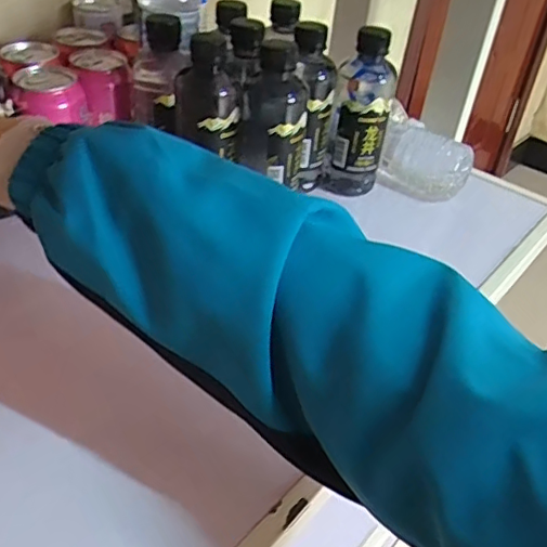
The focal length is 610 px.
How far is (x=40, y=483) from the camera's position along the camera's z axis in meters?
0.36

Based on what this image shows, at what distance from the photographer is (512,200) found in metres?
0.69

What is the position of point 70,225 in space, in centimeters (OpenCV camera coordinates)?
(-10.3, -2.4, 31.2)

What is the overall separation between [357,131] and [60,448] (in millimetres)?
410

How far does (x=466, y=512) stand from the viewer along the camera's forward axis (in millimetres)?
223

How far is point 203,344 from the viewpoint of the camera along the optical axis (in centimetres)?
30.0

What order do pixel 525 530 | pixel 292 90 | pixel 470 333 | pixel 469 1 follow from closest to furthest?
pixel 525 530 < pixel 470 333 < pixel 292 90 < pixel 469 1

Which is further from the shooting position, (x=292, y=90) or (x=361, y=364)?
(x=292, y=90)

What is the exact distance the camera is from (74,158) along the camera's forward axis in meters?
0.32

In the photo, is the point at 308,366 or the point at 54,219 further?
the point at 54,219

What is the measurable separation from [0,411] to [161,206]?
197mm

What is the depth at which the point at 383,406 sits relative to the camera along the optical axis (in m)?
0.25

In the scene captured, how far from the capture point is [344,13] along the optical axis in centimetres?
77.2

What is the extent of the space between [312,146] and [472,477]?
0.45 meters

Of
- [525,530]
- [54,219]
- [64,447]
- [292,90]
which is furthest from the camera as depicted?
[292,90]

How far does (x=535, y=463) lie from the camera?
8.39 inches

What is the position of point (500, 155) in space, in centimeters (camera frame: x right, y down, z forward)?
(103.4, -53.7, 276.4)

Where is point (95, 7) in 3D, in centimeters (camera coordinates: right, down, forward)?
(-19.9, -29.8, 68.6)

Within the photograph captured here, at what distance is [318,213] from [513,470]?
0.14 m

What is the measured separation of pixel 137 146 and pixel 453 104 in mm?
524

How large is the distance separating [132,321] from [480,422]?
7.04 inches

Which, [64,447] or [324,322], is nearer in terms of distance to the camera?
[324,322]

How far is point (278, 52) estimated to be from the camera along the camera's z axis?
523mm
